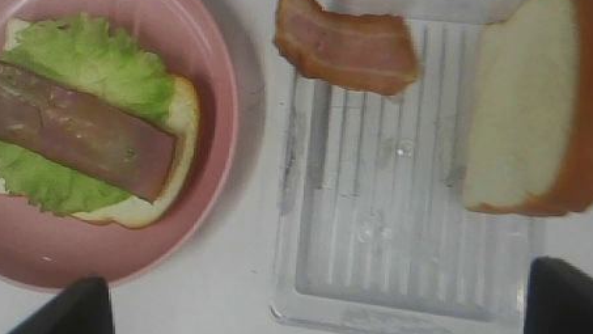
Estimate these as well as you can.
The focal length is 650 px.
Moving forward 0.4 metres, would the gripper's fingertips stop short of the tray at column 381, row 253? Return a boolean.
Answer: false
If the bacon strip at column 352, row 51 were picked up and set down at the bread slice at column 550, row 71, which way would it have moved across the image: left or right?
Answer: right
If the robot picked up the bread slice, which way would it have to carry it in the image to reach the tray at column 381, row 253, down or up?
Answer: down
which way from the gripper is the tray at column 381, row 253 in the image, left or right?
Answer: right
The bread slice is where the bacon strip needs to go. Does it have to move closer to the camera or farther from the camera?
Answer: closer
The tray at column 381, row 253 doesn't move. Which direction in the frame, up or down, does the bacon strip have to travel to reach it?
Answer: down
